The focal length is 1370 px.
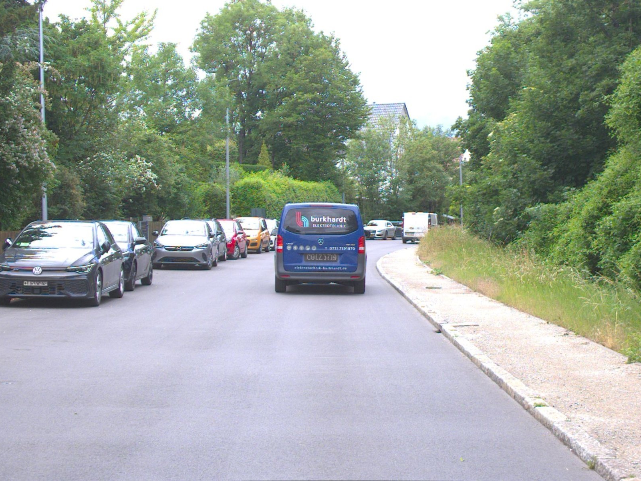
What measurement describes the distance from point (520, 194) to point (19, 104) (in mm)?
17235

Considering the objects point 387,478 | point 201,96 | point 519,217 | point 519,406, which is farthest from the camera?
point 201,96

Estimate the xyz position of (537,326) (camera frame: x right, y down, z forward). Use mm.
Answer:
(3037, 1190, 19201)

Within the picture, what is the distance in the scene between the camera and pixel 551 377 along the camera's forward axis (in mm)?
13180

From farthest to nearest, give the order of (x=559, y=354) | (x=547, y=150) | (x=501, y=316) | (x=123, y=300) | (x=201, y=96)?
(x=201, y=96)
(x=547, y=150)
(x=123, y=300)
(x=501, y=316)
(x=559, y=354)

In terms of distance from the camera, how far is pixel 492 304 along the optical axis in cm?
2475

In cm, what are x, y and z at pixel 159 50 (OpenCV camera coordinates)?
(-732, -860, 6250)

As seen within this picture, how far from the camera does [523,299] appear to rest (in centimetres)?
2297

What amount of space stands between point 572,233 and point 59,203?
1608 centimetres

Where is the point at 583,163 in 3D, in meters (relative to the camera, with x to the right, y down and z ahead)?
(7.52, -2.19, 39.24)

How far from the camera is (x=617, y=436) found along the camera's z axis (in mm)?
9546

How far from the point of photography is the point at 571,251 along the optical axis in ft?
96.8

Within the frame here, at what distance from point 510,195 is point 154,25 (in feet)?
107

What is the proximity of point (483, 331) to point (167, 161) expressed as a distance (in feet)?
115

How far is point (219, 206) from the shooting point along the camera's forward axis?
72.1 metres

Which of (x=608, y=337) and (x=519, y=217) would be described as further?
(x=519, y=217)

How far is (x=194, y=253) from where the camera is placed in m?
39.3

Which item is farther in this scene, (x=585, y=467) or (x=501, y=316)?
(x=501, y=316)

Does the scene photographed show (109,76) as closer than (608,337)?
No

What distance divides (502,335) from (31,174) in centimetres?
1727

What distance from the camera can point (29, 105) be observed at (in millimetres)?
28506

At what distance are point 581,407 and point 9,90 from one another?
60.2 feet

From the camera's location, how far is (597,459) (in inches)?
339
